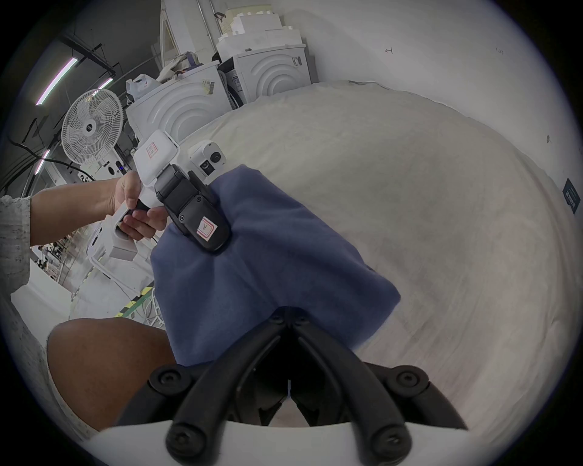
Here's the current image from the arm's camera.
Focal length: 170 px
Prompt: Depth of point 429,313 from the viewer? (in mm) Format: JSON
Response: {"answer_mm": 101}

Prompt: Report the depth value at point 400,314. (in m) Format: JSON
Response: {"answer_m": 0.110}

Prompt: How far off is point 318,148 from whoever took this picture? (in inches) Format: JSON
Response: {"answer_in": 10.6}

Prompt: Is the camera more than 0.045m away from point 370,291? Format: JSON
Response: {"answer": true}

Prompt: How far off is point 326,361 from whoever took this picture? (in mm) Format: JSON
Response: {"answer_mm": 53}

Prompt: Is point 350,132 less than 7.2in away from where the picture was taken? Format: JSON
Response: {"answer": false}

